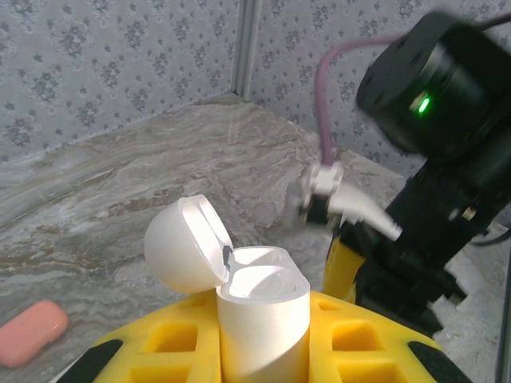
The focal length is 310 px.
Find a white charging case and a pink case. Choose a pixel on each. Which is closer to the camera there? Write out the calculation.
White charging case: pixel (264, 307), depth ~ 6.3 cm
Pink case: pixel (32, 331), depth ~ 29.6 cm
Depths: 6.3 < 29.6
Closer to the camera: white charging case
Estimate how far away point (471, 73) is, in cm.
15.7
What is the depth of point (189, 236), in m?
0.074
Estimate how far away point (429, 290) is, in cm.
19.8
